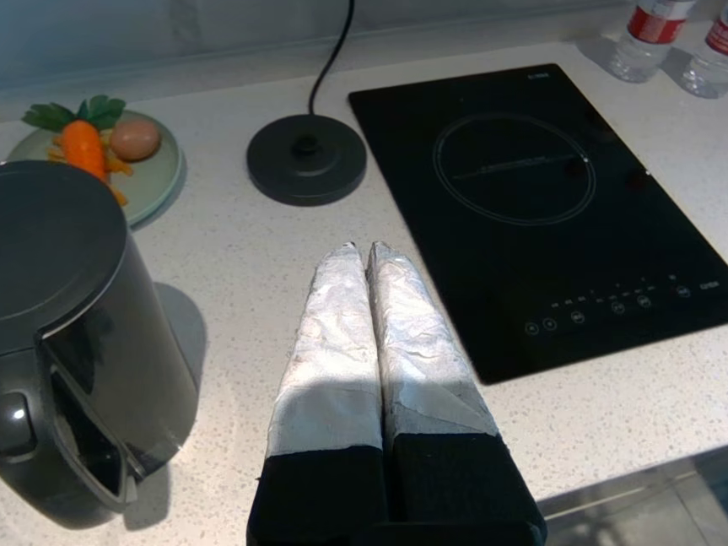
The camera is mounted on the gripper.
The distance from the camera to the point at (x=144, y=541) comes out to 39.8 centimeters.
Measured point to point, the point at (x=0, y=17) and the point at (x=144, y=541) are 57.6 centimeters apart.
The point at (x=715, y=263) has a depth from the camera of 60.8 centimeters.
The actual distance between the point at (x=715, y=263) and the point at (x=629, y=110) is close to 25.2 centimeters.
The range from the camera to the point at (x=0, y=17) is 58.0 centimeters.
